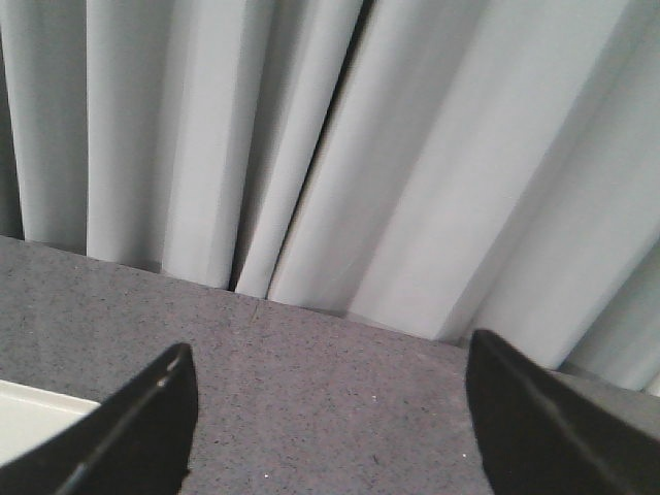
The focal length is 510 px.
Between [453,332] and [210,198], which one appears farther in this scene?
[453,332]

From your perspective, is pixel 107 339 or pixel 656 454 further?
pixel 107 339

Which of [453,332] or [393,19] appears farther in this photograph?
[453,332]

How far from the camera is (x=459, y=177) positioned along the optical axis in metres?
0.59

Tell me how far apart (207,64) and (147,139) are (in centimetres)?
13.6

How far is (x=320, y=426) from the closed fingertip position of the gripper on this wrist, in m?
0.46

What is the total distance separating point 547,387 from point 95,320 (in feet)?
1.93

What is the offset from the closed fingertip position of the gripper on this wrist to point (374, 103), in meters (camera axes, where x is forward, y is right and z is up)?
(0.408, 0.047, 0.168)

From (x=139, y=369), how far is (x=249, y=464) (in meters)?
0.16

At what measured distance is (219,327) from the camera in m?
0.62

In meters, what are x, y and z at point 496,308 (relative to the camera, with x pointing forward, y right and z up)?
(0.720, 0.240, -0.103)

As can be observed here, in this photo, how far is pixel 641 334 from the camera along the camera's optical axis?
68.9 centimetres

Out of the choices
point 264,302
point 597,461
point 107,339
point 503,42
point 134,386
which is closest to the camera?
point 597,461

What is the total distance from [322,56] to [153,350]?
366 mm

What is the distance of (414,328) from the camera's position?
2.315ft

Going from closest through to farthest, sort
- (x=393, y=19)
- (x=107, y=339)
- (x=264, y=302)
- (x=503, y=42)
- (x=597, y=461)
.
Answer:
(x=597, y=461)
(x=393, y=19)
(x=503, y=42)
(x=107, y=339)
(x=264, y=302)

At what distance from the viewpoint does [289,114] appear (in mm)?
535

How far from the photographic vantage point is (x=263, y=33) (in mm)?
497

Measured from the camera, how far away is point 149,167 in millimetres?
623

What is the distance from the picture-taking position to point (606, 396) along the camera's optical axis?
687 mm

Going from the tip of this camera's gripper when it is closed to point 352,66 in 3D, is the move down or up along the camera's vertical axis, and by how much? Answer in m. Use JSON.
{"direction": "up", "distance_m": 0.205}

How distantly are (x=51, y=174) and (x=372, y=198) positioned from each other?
40.1 cm

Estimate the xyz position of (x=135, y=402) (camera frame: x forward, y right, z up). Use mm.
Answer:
(86, -32, -28)

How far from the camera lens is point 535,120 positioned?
0.52m

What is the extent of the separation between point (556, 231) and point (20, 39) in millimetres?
641

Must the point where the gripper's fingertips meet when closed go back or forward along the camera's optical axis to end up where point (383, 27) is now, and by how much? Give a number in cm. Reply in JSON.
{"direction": "forward", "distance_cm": 36.5}

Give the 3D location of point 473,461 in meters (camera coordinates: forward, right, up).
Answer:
(0.556, 0.159, -0.245)
